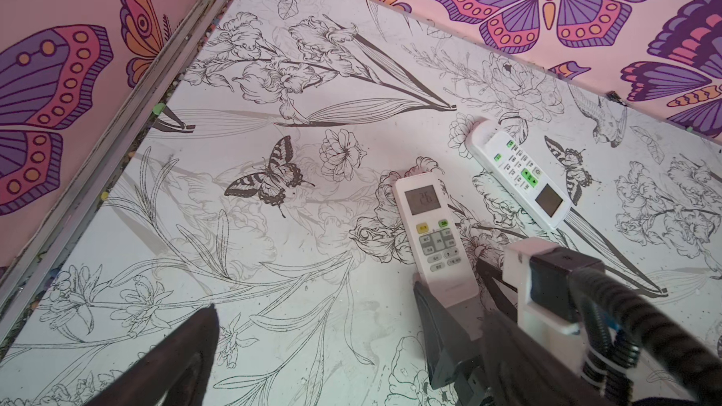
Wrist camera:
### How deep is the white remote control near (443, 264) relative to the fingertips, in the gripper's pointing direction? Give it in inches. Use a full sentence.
Along where the gripper points, the separation between its tips and the white remote control near (443, 264) is 5.8 inches.

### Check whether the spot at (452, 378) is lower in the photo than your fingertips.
Yes.

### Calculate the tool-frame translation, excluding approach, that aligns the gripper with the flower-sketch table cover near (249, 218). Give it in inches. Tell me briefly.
Shift 3.8 inches left and 3.0 inches down.

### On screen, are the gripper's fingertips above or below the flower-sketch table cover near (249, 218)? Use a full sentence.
The gripper's fingertips appear below the flower-sketch table cover near (249, 218) in the shot.

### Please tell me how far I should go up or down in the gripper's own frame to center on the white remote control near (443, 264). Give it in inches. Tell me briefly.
Move 4.7 inches down.

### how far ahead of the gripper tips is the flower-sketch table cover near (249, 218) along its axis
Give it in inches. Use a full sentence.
The remaining forward travel before the fingers are even with the flower-sketch table cover near (249, 218) is 6.6 inches.

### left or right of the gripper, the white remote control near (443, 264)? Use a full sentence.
In the photo, the white remote control near (443, 264) is found to the right of the gripper.

